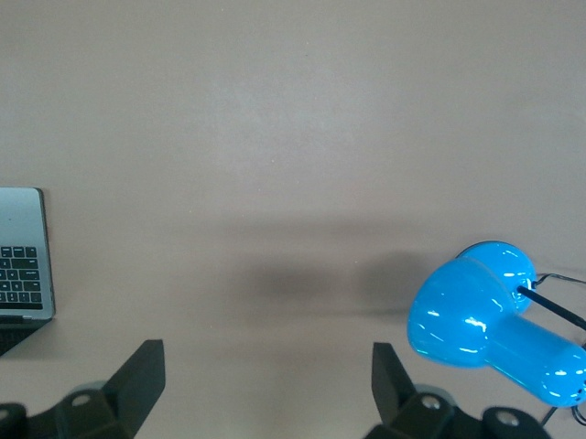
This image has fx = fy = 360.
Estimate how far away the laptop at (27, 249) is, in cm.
55.2
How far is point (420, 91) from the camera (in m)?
0.514
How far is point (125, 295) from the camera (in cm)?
56.6
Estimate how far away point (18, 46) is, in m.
0.506
